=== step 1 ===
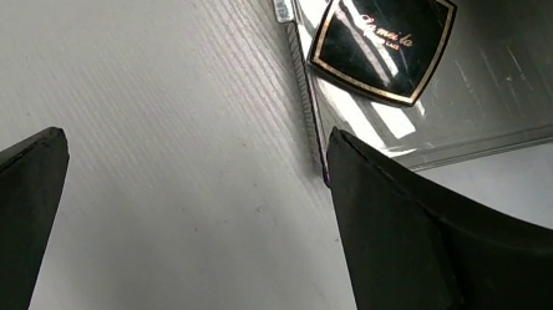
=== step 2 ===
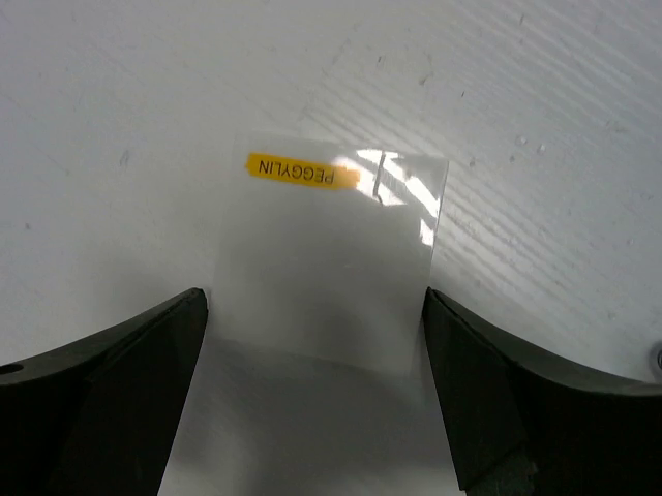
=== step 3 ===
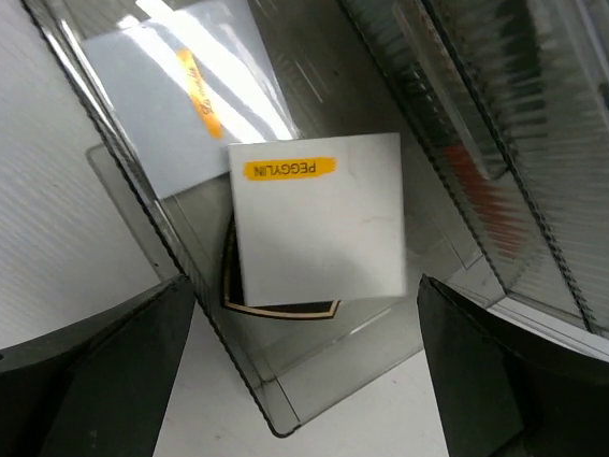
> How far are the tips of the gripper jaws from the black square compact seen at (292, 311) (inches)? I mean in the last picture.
3.0 inches
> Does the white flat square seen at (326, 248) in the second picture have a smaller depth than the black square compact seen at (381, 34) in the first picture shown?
yes
